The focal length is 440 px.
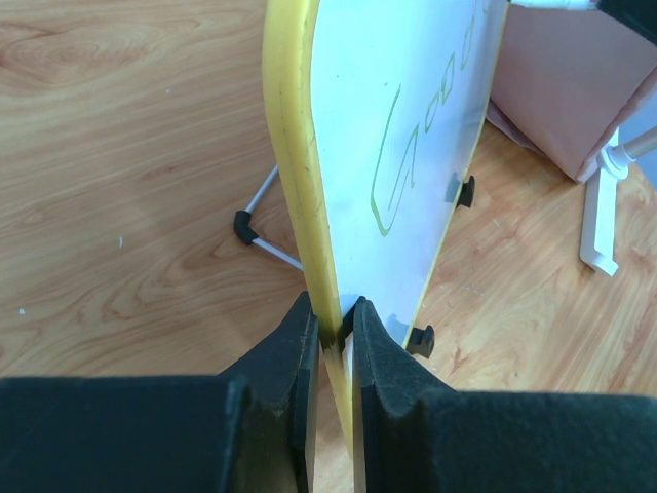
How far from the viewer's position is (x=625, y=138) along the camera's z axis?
0.57 m

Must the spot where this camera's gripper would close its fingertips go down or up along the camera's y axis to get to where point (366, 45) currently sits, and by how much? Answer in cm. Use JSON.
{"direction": "up", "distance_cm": 6.3}

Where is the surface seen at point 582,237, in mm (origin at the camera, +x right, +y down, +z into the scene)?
(293, -10, 502)

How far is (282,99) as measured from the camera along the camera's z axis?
0.236 feet

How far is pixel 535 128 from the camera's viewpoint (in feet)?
1.56

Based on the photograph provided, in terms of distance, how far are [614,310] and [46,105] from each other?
563 millimetres

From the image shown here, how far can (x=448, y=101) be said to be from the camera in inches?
8.00

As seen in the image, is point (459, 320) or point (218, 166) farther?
point (459, 320)

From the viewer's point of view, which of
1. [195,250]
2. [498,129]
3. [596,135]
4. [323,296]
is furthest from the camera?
[498,129]

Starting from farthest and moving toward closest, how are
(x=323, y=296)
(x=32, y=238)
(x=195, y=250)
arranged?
(x=195, y=250)
(x=32, y=238)
(x=323, y=296)

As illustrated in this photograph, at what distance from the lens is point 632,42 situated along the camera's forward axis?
0.35 meters

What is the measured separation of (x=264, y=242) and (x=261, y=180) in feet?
0.18

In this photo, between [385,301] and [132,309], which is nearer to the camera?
[385,301]

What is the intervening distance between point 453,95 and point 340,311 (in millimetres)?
139

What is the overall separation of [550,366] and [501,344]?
2.46 inches

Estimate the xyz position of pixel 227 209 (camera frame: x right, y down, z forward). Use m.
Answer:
(-0.072, -0.027, 0.316)

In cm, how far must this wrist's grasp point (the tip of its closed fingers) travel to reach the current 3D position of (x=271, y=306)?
16.1

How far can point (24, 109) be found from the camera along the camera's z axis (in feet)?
0.91

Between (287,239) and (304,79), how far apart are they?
258 mm

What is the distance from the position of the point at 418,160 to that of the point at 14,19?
29.7 centimetres

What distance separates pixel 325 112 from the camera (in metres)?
0.08

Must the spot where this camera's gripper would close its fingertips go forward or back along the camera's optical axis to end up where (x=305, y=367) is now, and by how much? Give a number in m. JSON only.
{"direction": "back", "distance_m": 0.064}

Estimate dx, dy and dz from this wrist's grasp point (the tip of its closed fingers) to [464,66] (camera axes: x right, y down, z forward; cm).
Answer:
(6.5, -10.9, 6.8)

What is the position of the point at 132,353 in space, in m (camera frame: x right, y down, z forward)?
(-0.112, 0.062, 0.255)

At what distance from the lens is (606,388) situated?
1.406 ft

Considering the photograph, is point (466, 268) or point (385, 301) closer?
point (385, 301)

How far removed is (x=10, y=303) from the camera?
23.7cm
